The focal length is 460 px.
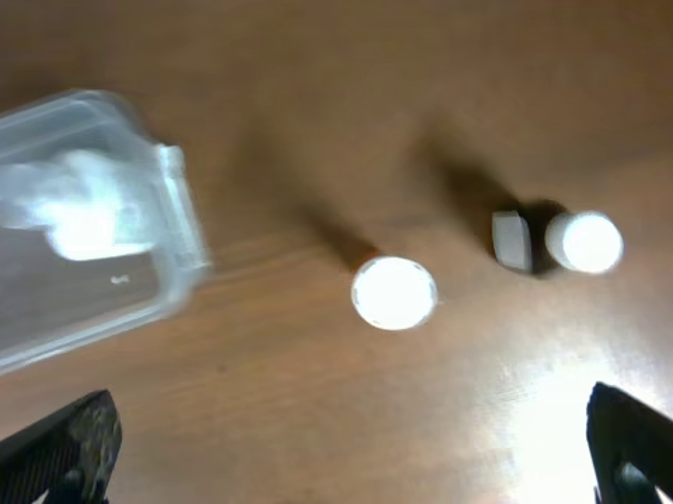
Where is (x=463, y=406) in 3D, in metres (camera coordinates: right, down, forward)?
(0.100, 0.122, 0.358)

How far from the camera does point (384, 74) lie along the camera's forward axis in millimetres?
342

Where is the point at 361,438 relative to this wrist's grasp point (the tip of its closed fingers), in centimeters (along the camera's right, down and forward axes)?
(2.0, 11.3, 26.4)

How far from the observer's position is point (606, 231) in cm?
23.6

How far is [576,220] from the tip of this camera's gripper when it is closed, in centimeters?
19.7

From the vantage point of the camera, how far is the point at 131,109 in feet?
1.128

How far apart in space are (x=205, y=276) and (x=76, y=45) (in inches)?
7.90

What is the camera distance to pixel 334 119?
344 mm

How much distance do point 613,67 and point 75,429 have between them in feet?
1.326

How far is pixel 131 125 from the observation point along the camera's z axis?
345mm

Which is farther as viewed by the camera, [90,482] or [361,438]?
[361,438]

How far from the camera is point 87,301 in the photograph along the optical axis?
0.352 m

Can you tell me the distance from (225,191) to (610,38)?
0.314 metres

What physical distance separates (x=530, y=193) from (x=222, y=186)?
0.236 meters

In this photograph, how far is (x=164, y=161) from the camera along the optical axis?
13.53 inches

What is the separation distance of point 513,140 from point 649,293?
160mm

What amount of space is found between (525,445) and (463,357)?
0.288ft

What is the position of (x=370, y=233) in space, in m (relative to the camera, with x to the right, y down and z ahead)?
(0.026, -0.015, 0.349)

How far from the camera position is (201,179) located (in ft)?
1.138

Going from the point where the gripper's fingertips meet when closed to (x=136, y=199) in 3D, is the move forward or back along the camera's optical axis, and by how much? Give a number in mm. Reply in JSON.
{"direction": "forward", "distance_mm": 170}

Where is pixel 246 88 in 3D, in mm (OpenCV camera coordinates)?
(-68, -124, 343)

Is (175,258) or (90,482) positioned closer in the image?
(90,482)

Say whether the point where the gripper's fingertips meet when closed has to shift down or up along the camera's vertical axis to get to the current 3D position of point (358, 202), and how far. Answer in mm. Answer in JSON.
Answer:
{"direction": "up", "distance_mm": 73}

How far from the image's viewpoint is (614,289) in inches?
13.85
